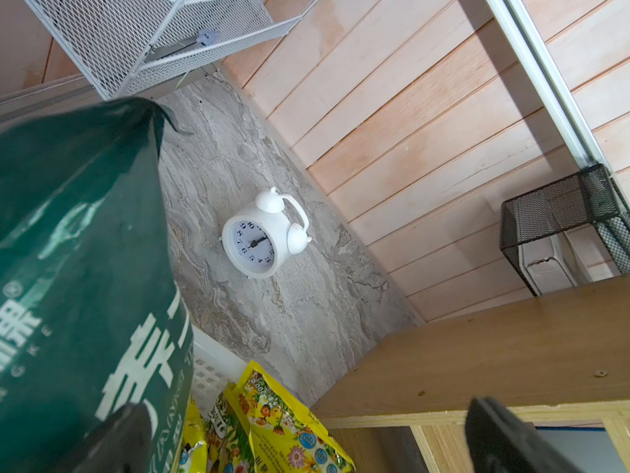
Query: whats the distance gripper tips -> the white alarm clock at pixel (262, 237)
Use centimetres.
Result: I estimate 32.4 cm.
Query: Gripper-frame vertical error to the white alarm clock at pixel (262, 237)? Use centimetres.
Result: Shift 11.7 cm down.
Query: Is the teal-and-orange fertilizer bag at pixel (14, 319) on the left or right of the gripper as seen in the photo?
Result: From what I can see, left.
